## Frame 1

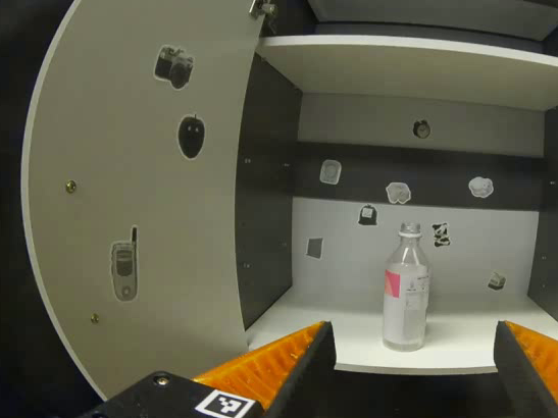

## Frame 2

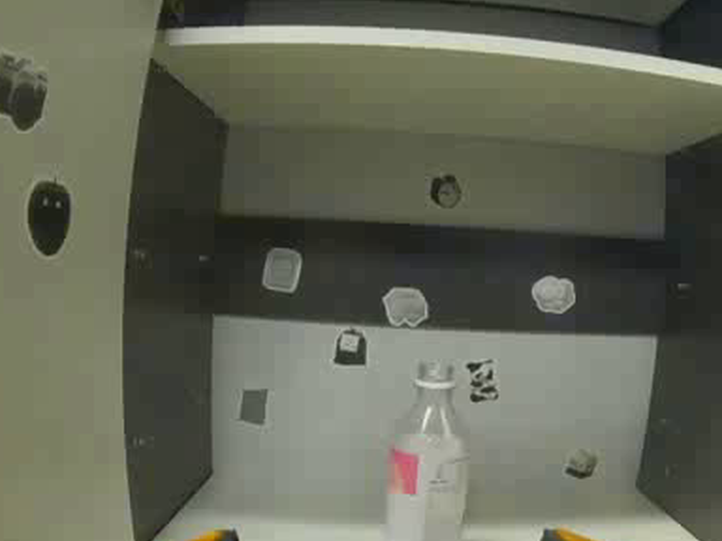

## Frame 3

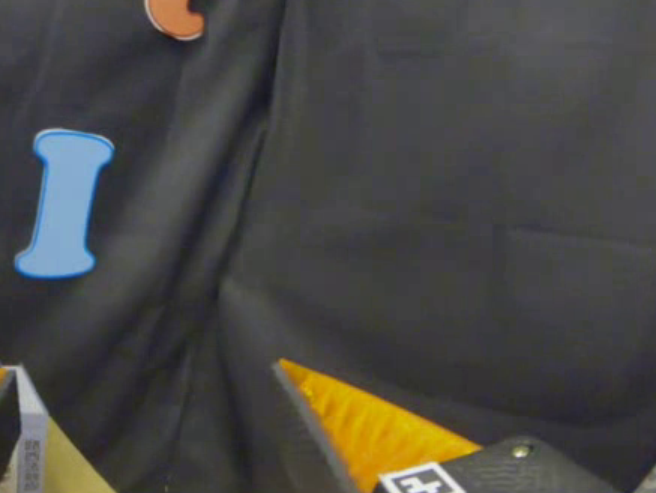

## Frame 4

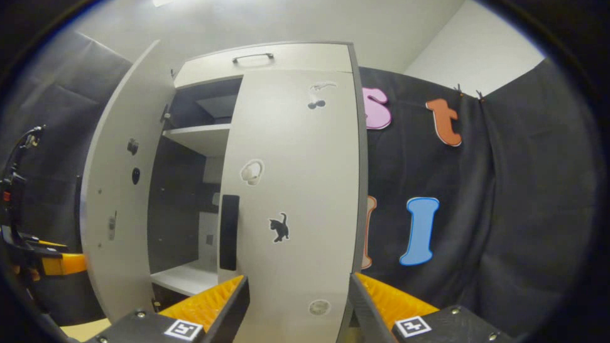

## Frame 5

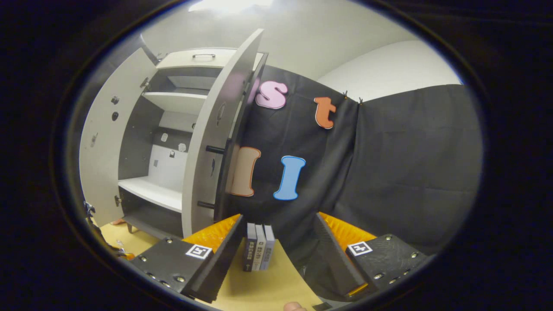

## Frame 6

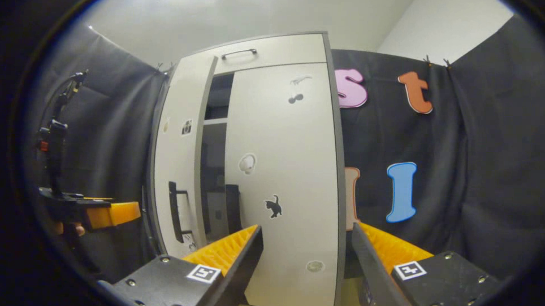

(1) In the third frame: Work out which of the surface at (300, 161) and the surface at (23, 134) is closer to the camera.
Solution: The surface at (23, 134)
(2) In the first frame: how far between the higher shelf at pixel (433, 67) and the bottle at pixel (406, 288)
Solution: Approximately 0.349 m
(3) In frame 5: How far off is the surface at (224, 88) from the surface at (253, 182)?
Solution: Approximately 0.713 m
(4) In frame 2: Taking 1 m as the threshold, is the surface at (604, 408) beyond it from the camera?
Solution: No
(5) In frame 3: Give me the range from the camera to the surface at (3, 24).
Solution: Approximately 0.589 m
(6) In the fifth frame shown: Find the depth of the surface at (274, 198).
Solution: Approximately 0.866 m
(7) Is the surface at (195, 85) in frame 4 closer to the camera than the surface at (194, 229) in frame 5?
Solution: No
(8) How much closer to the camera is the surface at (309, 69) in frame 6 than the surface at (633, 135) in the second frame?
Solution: 0.131 m
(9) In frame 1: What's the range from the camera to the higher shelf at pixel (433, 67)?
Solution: Approximately 0.380 m
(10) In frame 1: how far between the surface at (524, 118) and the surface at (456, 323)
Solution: Approximately 0.466 m
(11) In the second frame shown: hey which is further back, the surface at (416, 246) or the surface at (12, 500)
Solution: The surface at (416, 246)
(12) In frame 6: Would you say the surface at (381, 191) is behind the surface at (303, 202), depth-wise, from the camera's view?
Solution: Yes
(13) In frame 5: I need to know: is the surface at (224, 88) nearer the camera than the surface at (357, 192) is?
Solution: Yes
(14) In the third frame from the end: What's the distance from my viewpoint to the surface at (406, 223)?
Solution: Approximately 0.716 m
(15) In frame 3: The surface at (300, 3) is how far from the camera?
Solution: Approximately 0.999 m
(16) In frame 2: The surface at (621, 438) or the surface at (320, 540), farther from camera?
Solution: The surface at (621, 438)
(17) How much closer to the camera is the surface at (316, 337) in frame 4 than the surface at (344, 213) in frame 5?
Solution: 0.511 m
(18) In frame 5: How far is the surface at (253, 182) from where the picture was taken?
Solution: Approximately 0.833 m
